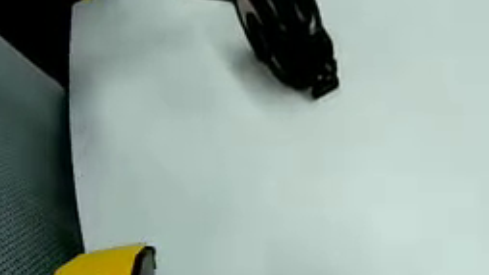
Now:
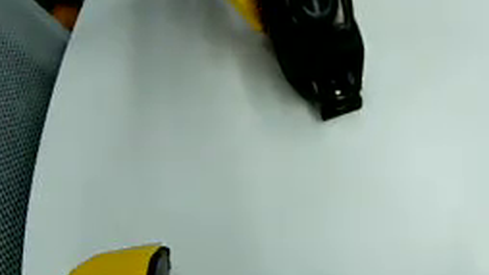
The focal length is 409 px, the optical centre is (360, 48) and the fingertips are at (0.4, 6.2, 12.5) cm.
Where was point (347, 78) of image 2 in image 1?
[325, 67]
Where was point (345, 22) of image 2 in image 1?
[316, 28]
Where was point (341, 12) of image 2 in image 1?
[314, 22]
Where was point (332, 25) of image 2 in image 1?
[307, 32]
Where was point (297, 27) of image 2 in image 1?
[285, 32]
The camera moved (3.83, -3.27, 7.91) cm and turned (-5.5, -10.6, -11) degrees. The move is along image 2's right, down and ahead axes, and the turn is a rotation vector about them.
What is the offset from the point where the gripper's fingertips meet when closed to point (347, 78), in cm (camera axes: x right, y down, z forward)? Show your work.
Match in image 1: (325, 67)
Lens distortion: small
Corrected for the turn = (325, 67) rotated by (5.5, 10.6, 11) degrees = (401, 28)
Shift in x = 401 − 347 = 54 px
Pixels from centre = 401 − 360 = 41 px
Depth = (focal length × move right − pixels from centre × move ahead) / shift = (409 × 3.83 − 41 × 7.91) / 54 = (1566.47 − 324.31) / 54 = 1242.16 / 54 = 23.0 cm
Right of the camera = (x − centre x) × depth / focal length = (347 − 360) × 23.0 / 409 = -0.7 cm
Down from the camera = (y − centre y) × depth / focal length = (78 − 48) × 23.0 / 409 = 1.7 cm
Offset = (right, down, depth) − fingertips = (-0.7, 1.7, 23.0) − (0.4, 6.2, 12.5) = (-1.1, -4.5, 10.5) cm
If I closed now, would that point be between the fingertips? no
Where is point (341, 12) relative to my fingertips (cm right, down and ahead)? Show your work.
Match in image 1: (314, 22)
Lens distortion: small
Corrected for the turn = (314, 22) rotated by (5.5, 10.6, 11) degrees = (399, -19)
Shift in x = 399 − 341 = 58 px
Pixels from centre = 399 − 360 = 39 px
Depth = (focal length × move right − pixels from centre × move ahead) / shift = (409 × 3.83 − 39 × 7.91) / 58 = (1566.47 − 308.49) / 58 = 1257.98 / 58 = 21.7 cm
Right of the camera = (x − centre x) × depth / focal length = (341 − 360) × 21.7 / 409 = -1.0 cm
Down from the camera = (y − centre y) × depth / focal length = (12 − 48) × 21.7 / 409 = -1.9 cm
Offset = (right, down, depth) − fingertips = (-1.0, -1.9, 21.7) − (0.4, 6.2, 12.5) = (-1.4, -8.1, 9.2) cm
If I closed now, would that point be between the fingertips? no
